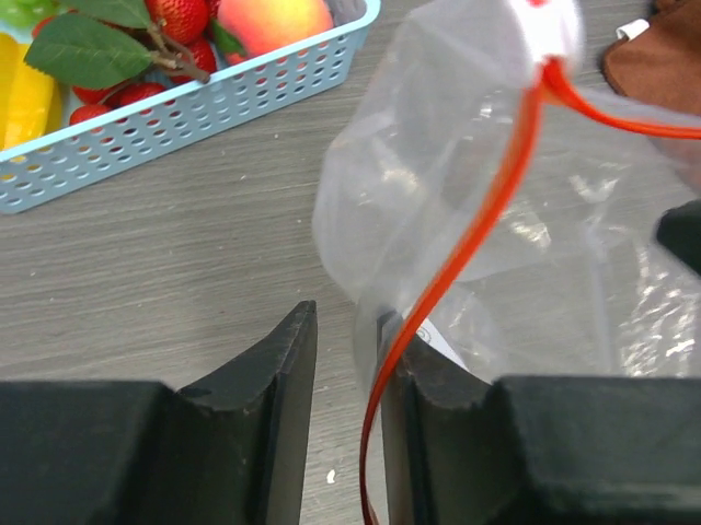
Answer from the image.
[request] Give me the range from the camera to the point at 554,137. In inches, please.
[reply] 14.5 in
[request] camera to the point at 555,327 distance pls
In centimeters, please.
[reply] 34.3 cm
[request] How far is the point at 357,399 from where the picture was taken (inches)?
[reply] 12.4 in
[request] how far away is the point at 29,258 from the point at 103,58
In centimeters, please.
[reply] 15.1 cm
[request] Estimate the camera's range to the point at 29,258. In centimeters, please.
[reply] 29.6 cm
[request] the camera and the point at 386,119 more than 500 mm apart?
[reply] Nope
